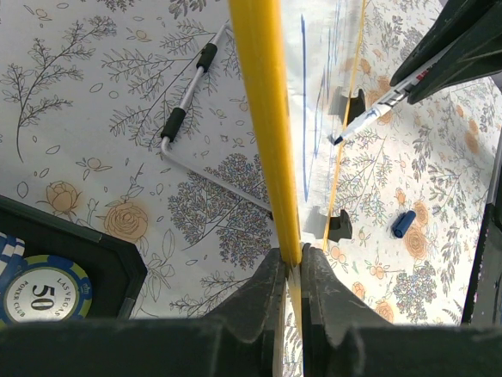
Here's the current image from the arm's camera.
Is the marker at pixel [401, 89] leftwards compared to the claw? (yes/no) no
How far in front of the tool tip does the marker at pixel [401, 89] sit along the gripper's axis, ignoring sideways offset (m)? about 0.13 m
